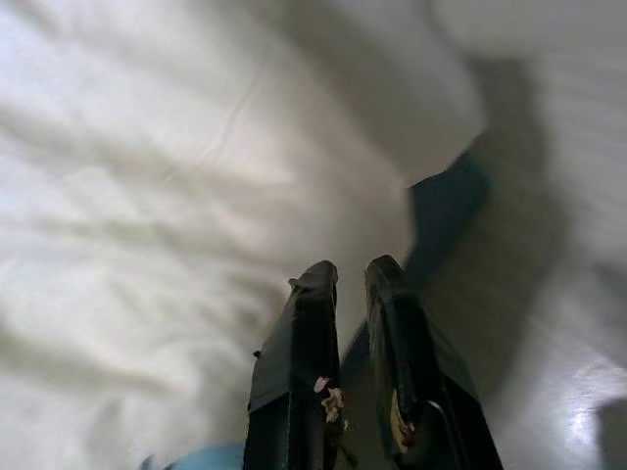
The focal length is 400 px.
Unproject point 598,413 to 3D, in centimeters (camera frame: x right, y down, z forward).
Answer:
(25.6, 16.6, 36.2)

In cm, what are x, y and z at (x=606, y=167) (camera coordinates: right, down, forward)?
(29.5, -6.3, 40.4)

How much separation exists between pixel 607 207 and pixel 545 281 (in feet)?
0.307

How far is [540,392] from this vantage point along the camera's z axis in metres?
0.391

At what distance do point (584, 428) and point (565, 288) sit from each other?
12.7 centimetres

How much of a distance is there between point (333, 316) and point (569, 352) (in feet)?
1.316

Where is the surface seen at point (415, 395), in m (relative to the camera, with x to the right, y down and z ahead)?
(0.016, 0.026, 0.064)

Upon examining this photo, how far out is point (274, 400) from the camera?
65 millimetres

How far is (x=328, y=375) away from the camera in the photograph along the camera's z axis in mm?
67

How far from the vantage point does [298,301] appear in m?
0.082

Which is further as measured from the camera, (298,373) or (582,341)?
(582,341)

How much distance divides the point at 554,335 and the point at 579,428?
8.3 centimetres

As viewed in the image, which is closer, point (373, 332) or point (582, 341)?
point (373, 332)

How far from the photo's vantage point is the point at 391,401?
0.067m

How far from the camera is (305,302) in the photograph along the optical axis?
0.081 m

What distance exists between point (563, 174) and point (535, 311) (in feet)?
0.491

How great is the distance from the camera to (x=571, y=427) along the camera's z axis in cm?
37.0

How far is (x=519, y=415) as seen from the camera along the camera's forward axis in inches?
15.64

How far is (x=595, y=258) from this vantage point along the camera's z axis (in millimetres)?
390

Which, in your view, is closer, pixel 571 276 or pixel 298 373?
pixel 298 373
